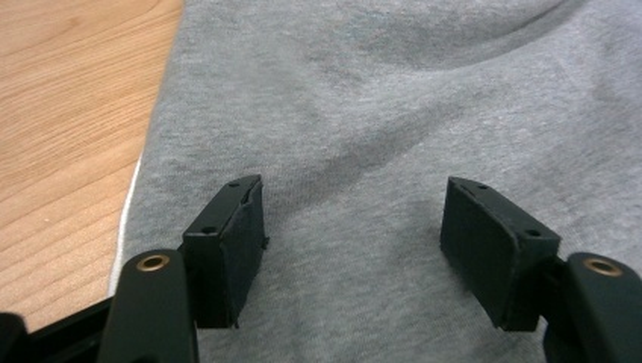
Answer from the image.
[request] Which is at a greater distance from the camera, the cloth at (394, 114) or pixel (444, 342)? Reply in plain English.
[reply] In this photo, of the cloth at (394, 114) and pixel (444, 342), the more distant one is the cloth at (394, 114).
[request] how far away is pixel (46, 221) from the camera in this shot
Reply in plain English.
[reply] Pixel (46, 221) lies at roughly 11.0 centimetres from the camera.
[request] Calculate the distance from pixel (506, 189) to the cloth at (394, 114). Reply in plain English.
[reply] Going straight from pixel (506, 189) to the cloth at (394, 114) covers 4.7 centimetres.
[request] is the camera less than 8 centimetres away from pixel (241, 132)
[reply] Nope.
